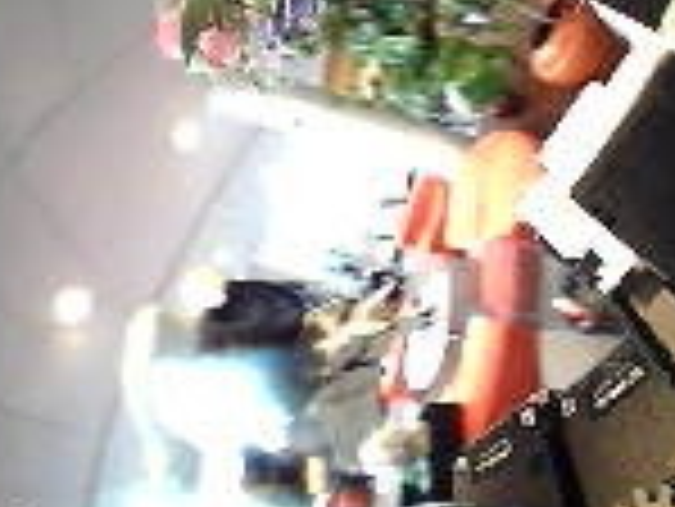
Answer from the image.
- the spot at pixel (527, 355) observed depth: 40.1 in.
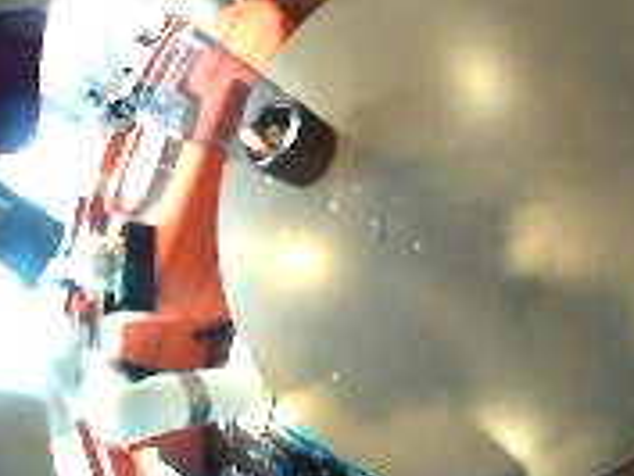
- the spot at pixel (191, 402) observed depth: 15.3 in.
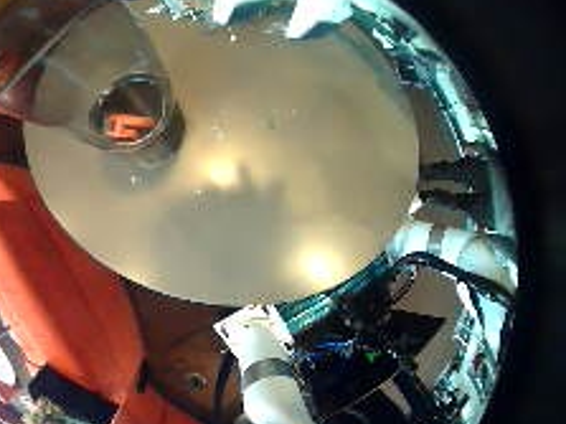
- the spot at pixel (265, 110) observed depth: 12.7 in.
